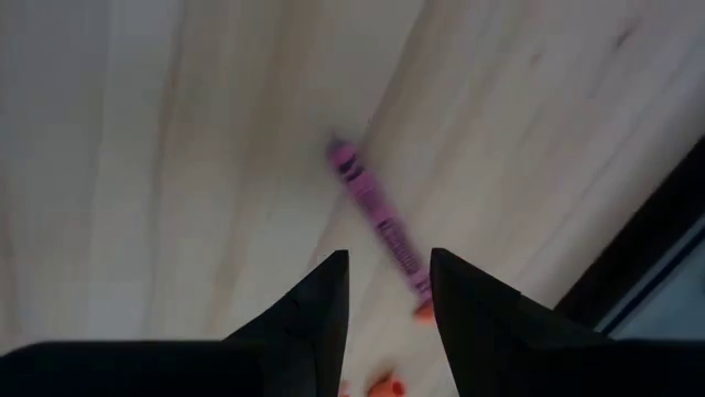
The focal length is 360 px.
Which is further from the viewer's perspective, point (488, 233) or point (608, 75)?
point (488, 233)

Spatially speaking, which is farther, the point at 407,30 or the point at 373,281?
the point at 373,281

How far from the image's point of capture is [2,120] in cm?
9.0

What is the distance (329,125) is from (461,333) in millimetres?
68

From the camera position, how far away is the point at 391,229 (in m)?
0.138

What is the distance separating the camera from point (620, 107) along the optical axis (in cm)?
13.1

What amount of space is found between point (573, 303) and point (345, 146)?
156 mm

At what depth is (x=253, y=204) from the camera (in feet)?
0.390

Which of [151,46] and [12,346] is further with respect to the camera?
[12,346]

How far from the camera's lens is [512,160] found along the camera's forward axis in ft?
0.438

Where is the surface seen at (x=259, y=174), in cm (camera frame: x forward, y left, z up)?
(11.4, 3.1, 0.8)

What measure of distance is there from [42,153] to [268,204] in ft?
0.204

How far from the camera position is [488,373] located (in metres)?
0.068

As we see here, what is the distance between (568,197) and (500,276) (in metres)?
0.046

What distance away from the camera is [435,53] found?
0.105m

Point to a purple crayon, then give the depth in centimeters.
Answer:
[380, 225], 13.5 centimeters

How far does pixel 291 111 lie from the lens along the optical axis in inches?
4.15

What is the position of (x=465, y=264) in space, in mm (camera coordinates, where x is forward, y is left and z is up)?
(90, -27, -16)
